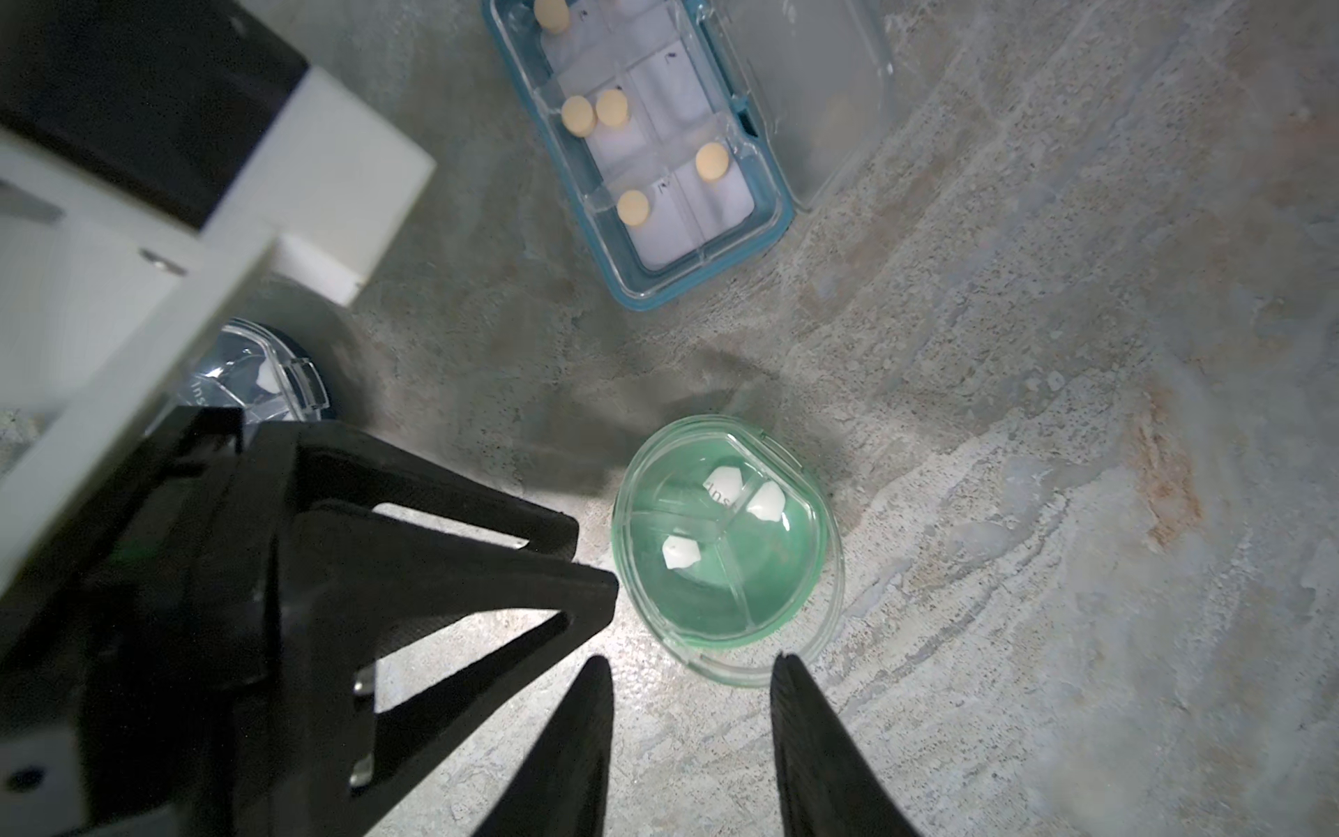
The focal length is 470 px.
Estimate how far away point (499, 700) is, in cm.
11.7
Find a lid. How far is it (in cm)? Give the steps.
Pixel: (727, 545)
Edge pixels: (632, 599), (824, 497)
Size in pixels = sqrt((824 - 632)^2 + (599 - 497)^2) = 217 px
Actual size: about 8.0 cm
Distance = focal length * actual size / size in pixels = 470 * 8.0 / 217 = 17.3 cm
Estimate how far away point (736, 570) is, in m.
0.173
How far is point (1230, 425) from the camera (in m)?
0.173
